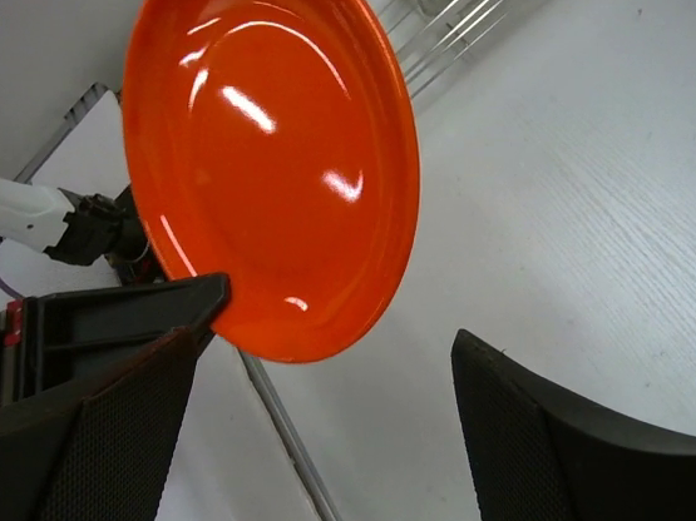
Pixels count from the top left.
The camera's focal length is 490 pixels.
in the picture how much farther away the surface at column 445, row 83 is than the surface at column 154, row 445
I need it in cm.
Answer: 43.7 centimeters
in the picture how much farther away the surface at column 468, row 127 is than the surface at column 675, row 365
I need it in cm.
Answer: 12.9 centimeters
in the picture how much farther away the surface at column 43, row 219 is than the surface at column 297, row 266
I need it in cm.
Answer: 34.0 centimeters
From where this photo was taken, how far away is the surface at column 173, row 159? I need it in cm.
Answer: 21.9 centimeters
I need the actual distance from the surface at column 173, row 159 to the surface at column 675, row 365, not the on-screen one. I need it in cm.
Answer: 41.1 centimeters
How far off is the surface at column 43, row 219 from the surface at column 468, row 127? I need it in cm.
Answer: 47.4 centimeters
